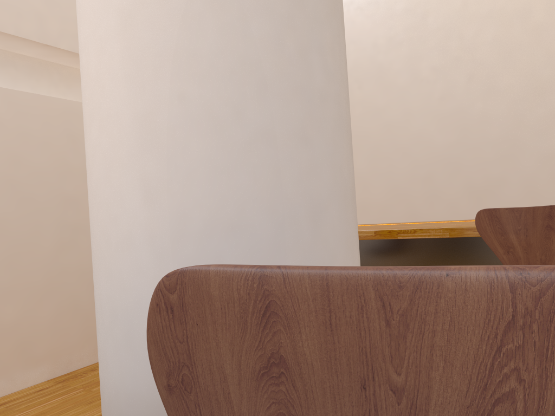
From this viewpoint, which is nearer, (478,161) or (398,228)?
(398,228)

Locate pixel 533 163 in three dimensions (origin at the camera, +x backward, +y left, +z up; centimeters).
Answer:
(-429, -228, 39)

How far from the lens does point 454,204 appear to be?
183 inches

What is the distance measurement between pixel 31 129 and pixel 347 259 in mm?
2109

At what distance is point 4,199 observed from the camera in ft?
7.13

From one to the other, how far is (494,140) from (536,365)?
15.1ft

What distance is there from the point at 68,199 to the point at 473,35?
389cm

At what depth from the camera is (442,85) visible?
15.3ft

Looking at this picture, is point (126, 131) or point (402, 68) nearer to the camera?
point (126, 131)

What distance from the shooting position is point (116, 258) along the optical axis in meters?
0.64

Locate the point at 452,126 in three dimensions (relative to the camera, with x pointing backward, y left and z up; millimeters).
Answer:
(-4631, -1689, 786)

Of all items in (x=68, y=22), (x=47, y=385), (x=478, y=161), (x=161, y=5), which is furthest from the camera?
(x=478, y=161)

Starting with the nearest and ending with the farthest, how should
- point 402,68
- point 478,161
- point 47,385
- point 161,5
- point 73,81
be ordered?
point 161,5 < point 47,385 < point 73,81 < point 478,161 < point 402,68

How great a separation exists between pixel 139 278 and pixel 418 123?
15.0ft

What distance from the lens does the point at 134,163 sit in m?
0.61

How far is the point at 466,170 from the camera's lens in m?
4.58

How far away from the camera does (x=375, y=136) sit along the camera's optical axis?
198 inches

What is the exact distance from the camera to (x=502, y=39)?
4.39 meters

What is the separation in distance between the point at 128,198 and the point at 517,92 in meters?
4.52

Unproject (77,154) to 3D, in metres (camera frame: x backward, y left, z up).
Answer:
(-2.51, 1.05, 0.28)

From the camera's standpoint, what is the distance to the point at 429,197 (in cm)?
476

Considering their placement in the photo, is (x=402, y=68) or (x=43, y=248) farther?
(x=402, y=68)

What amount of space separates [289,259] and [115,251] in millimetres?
230
